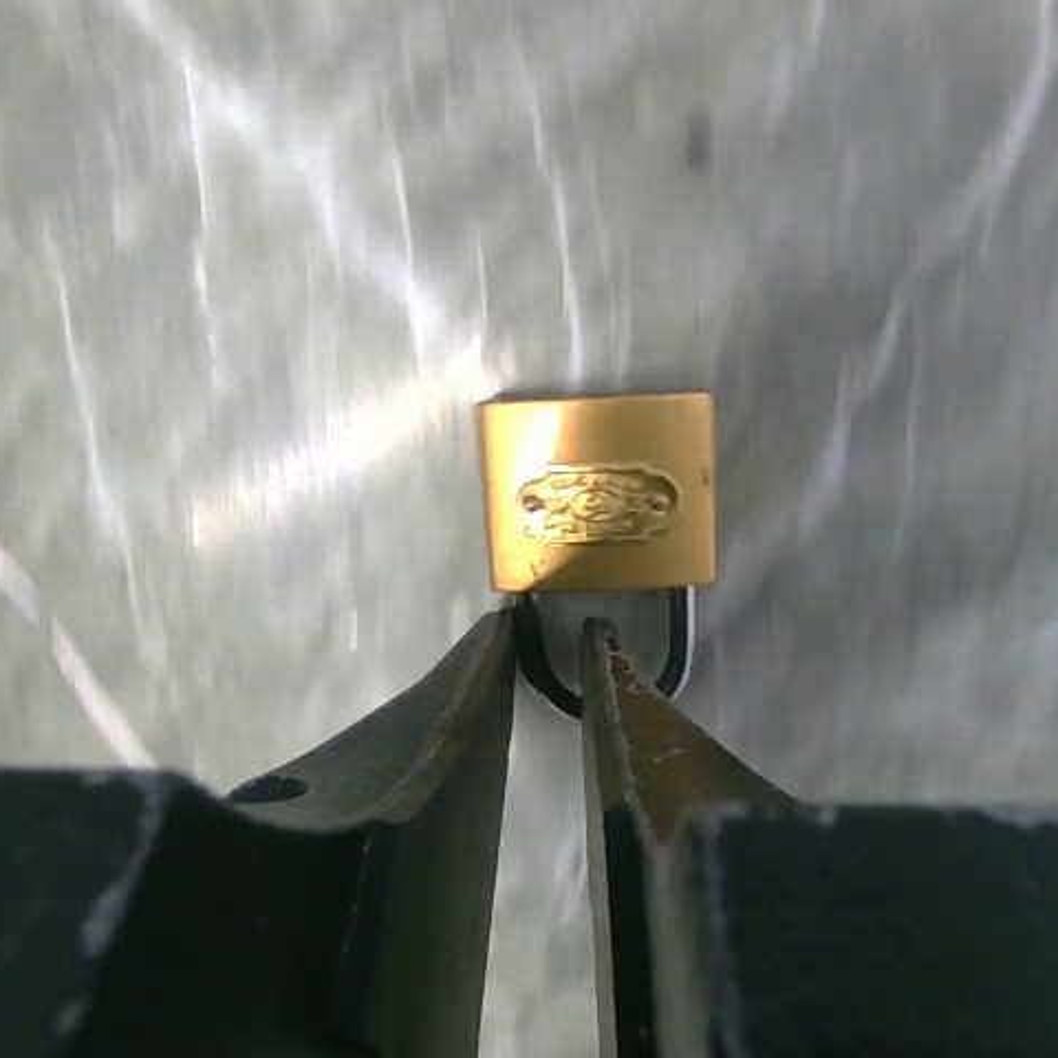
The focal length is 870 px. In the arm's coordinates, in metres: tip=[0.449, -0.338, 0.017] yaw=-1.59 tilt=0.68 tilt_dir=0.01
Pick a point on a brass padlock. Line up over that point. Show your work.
Brass padlock: at (598, 483)
Where the gripper would land: (550, 629)
Error right in the picture: about 0.008 m
Error up in the picture: about 0.028 m
Picture right, in the arm's axes = (cos(yaw), sin(yaw)) = (cos(-1.59), sin(-1.59)) = (-0.019, -1.000)
Picture up, in the arm's axes = (-sin(yaw), cos(yaw)) = (1.000, -0.019)
Move = error right * picture right + error up * picture up = 0.008 * (-0.019, -1.000) + 0.028 * (1.000, -0.019) = (0.028, -0.009) m
Target = tip + move = (0.449, -0.338) + (0.028, -0.009) = (0.477, -0.347) m
Distance to move = sqrt(0.028^2 + (-0.009)^2) = 0.029 m
Already lined up (within 0.02 m)? 0.029 >= 0.02, so no
